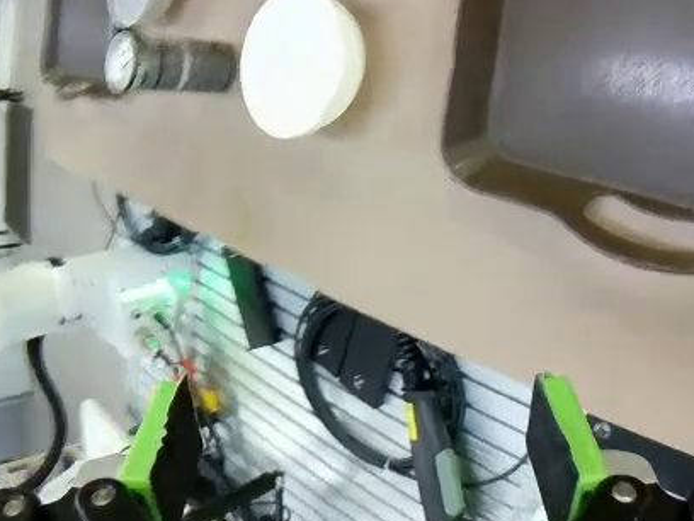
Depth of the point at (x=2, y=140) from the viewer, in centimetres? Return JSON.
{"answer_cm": 349}
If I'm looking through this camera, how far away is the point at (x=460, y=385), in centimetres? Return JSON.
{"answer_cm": 62}
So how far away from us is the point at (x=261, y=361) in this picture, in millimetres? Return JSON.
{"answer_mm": 845}
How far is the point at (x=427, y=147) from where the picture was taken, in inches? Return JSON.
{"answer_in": 17}
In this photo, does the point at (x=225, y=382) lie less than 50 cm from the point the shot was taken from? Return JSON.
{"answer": false}
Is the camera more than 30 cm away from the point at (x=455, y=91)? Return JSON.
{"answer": true}
